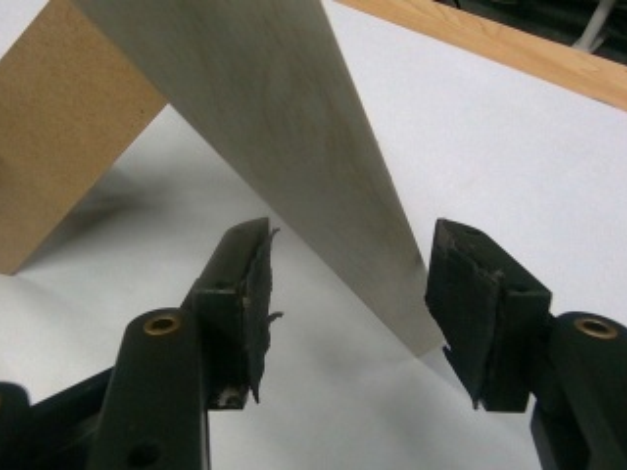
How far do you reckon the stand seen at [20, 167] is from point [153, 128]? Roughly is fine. ~0.12 m.
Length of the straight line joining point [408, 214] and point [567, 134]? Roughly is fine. ~0.13 m.
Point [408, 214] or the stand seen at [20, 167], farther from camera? Point [408, 214].
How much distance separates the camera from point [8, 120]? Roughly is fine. ~0.16 m.
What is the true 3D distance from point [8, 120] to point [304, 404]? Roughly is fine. ~0.16 m.
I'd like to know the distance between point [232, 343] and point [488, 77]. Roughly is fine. ~0.31 m.
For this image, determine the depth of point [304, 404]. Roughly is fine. ~0.17 m.
